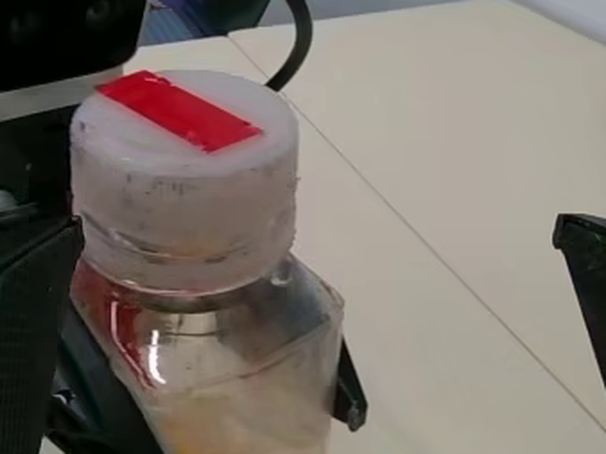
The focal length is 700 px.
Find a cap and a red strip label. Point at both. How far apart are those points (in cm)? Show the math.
Cap: pixel (183, 207), depth ~ 11.5 cm
Red strip label: pixel (208, 126), depth ~ 12.7 cm
Offset in the image plane ~ 1.4 cm
Depth offset = 12.7 - 11.5 = 1.2 cm
Straight-line distance = sqrt(offset in the image plane**2 + depth offset**2) = sqrt(1.4**2 + 1.2**2) = 1.8 cm
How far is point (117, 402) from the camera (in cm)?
11.9
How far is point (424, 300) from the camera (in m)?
0.41
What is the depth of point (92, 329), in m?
0.13
